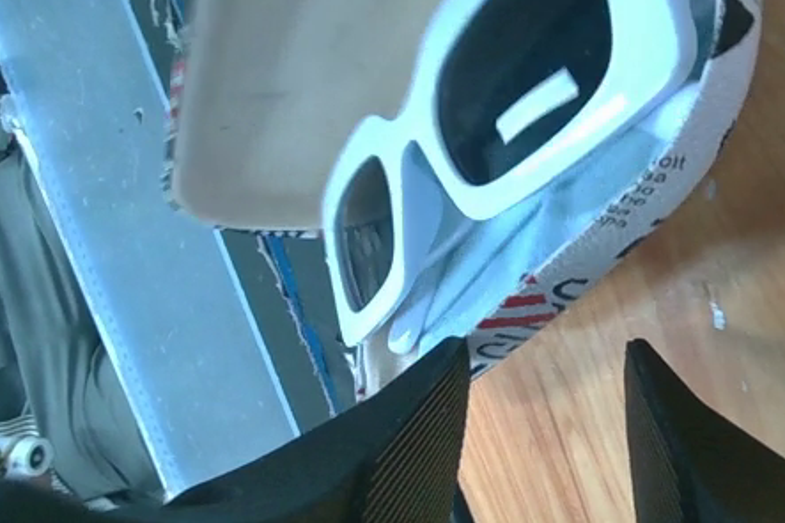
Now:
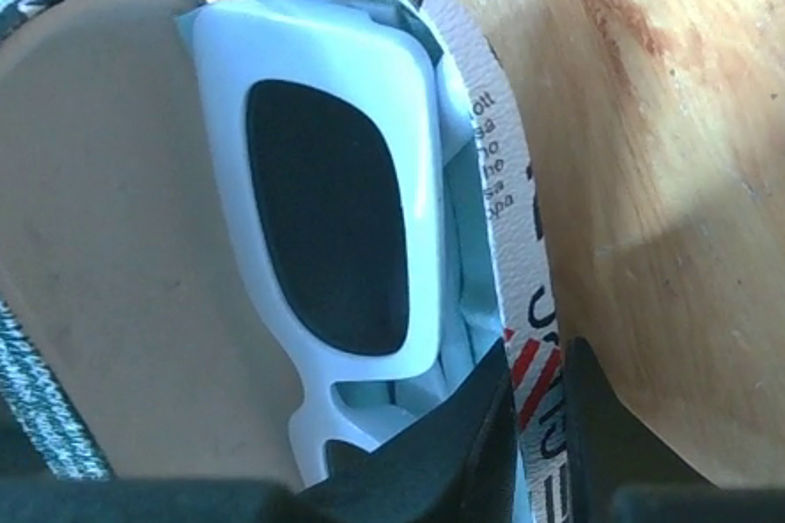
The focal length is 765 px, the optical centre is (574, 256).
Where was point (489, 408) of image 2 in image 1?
on the gripper
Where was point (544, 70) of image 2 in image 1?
out of view
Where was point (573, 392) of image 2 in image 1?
on the gripper
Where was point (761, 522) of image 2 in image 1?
on the gripper
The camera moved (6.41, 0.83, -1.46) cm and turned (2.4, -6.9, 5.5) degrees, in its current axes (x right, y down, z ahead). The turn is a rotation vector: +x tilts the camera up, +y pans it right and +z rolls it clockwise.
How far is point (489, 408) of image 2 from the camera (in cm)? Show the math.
In image 1: it moves with the camera, so can't triangulate
Depth by eye ≈ 10.5 cm
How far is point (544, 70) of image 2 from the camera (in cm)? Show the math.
In image 1: out of view, so can't triangulate
Depth by eye ≈ 12.8 cm
